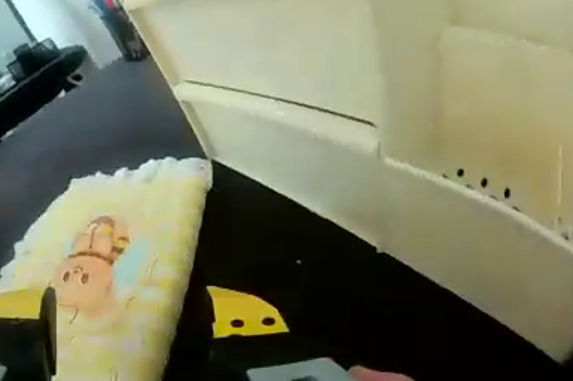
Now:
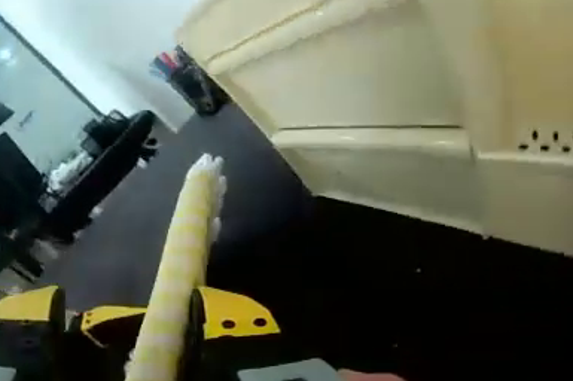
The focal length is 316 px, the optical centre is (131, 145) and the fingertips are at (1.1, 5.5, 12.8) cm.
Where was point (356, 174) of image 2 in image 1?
[255, 147]
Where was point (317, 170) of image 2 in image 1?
[216, 132]
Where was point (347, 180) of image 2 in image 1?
[245, 151]
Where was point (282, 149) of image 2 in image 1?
[182, 101]
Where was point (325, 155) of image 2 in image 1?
[225, 118]
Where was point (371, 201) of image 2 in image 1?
[267, 180]
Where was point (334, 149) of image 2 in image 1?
[236, 114]
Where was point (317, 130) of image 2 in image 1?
[222, 90]
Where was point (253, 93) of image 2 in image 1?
[163, 36]
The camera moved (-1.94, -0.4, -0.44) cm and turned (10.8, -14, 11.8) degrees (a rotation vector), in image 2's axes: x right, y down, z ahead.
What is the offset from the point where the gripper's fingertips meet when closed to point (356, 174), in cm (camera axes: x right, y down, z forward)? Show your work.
In image 1: (255, 147)
Lens distortion: too large to triangulate
Estimated depth ≈ 13.4 cm
Right of the camera ≈ 11.7 cm
Down from the camera ≈ 1.6 cm
From the fingertips = (right, down, depth) − fingertips = (11.7, 1.6, 13.4) − (1.1, 5.5, 12.8) = (10.6, -3.9, 0.6) cm
If I closed now, would that point be between the fingertips? no
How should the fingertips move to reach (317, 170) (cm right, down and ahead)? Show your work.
In image 1: (216, 132)
Lens distortion: too large to triangulate
Estimated depth ≈ 16.6 cm
Right of the camera ≈ 11.2 cm
Down from the camera ≈ 1.5 cm
From the fingertips = (right, down, depth) − fingertips = (11.2, 1.5, 16.6) − (1.1, 5.5, 12.8) = (10.1, -4.0, 3.8) cm
If I closed now, would that point be between the fingertips? no
